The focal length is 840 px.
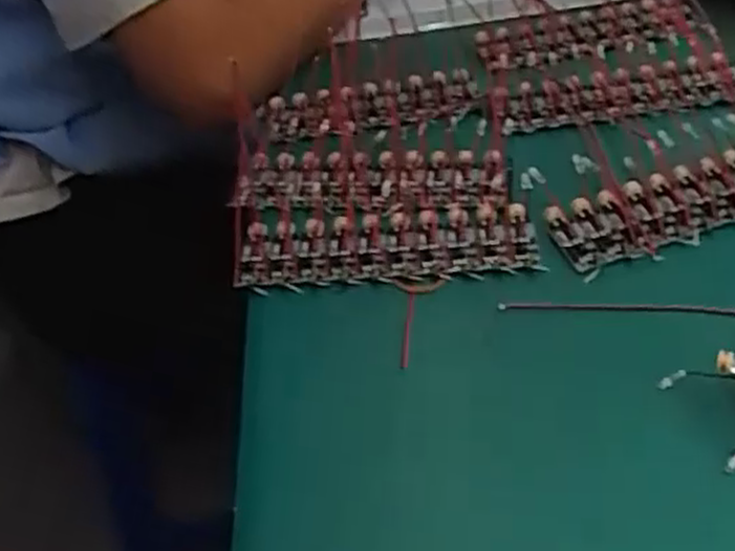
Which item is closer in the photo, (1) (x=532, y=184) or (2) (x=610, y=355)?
(2) (x=610, y=355)

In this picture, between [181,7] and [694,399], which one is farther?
[181,7]

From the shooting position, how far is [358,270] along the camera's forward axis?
432 millimetres

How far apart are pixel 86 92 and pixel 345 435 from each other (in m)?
0.405

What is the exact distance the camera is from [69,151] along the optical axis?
695mm

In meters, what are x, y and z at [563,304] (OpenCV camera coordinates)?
(0.095, 0.014, 0.403)

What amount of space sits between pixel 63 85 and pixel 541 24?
1.252ft

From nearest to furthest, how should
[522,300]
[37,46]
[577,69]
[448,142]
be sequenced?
[522,300] → [448,142] → [577,69] → [37,46]

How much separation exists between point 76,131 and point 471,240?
1.320 feet

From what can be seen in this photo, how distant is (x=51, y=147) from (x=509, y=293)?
1.480 ft

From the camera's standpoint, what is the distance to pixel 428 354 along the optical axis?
0.409 metres

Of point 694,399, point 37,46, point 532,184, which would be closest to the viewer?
point 694,399

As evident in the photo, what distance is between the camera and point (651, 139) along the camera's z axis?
1.557ft

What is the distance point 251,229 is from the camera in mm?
456

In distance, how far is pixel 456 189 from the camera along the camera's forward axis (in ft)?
1.545

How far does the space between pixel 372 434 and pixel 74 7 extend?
345 mm

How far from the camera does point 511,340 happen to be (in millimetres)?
396

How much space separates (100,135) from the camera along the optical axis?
69.4cm

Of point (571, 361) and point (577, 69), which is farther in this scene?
point (577, 69)

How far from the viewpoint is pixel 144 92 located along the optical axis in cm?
67.3

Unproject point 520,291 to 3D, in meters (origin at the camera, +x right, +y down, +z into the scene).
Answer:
(0.075, 0.008, 0.410)

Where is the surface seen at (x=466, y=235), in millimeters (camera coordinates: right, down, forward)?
(53, -21, 443)

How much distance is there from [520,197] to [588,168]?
1.60 inches
